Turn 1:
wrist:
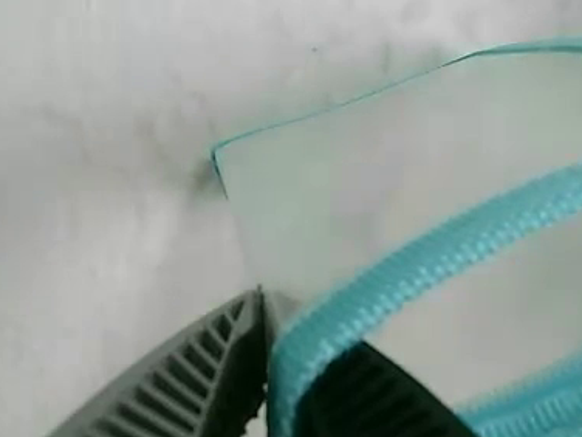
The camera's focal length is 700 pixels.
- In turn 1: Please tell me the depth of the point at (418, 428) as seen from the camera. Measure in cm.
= 7.7
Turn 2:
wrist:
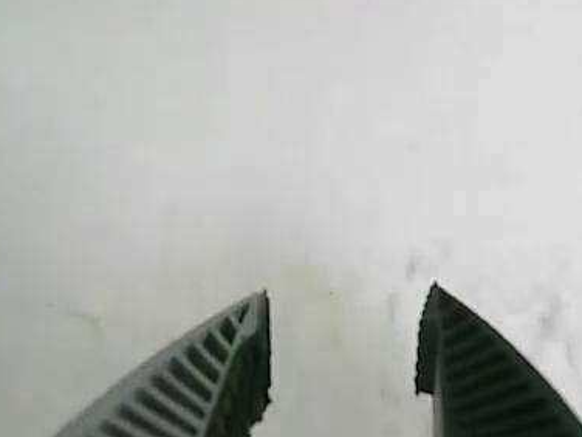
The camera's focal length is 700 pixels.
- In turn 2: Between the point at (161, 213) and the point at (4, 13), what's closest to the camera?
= point at (161, 213)
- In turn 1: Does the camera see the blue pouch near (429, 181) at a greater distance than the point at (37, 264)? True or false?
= False.
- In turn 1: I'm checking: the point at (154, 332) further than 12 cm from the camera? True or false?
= True.
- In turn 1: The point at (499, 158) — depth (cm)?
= 20.7
